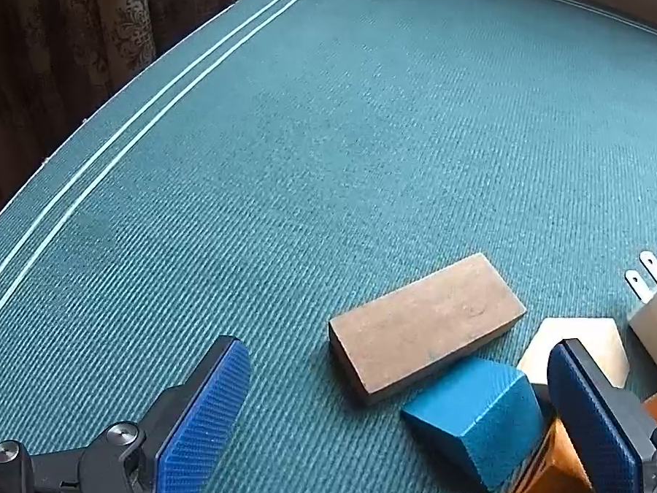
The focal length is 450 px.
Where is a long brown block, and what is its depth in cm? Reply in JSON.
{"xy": [425, 320], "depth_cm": 13.7}
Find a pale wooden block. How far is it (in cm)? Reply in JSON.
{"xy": [602, 343], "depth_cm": 13.1}
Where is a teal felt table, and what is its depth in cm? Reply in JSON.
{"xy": [469, 134], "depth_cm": 22.4}
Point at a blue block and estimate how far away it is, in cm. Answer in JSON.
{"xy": [479, 419], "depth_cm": 11.1}
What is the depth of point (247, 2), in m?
0.319
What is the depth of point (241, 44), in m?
0.271
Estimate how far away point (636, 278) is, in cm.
15.8
